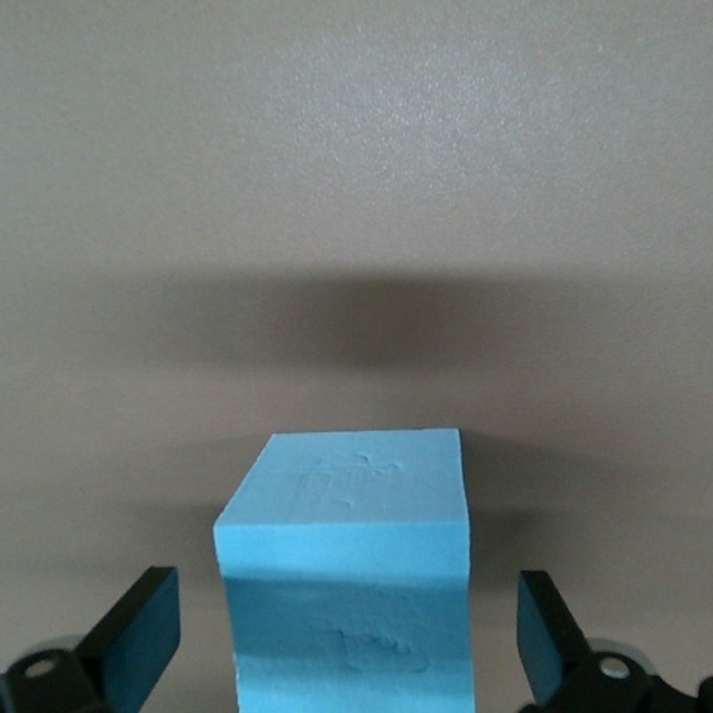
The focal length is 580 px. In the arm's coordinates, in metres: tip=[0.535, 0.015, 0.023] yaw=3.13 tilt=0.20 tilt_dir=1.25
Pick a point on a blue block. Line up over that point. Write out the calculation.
Blue block: at (348, 572)
Going straight down, the gripper lands at: (350, 580)
Error right in the picture ≈ 0.004 m
Error up in the picture ≈ 0.023 m
Picture right, in the arm's axes = (cos(yaw), sin(yaw)) = (cos(3.13), sin(3.13)) = (-1.000, 0.012)
Picture up, in the arm's axes = (-sin(yaw), cos(yaw)) = (-0.012, -1.000)
Move = error right × picture right + error up × picture up = 0.004 × (-1.000, 0.012) + 0.023 × (-0.012, -1.000) = (-0.004, -0.023) m
Goal = tip + move = (0.535, 0.015) + (-0.004, -0.023) = (0.531, -0.008) m
Distance to move = √((-0.004)² + (-0.023)²) = 0.023 m
Lined up before the move (within 0.02 m)? 0.023 ≥ 0.02, so no
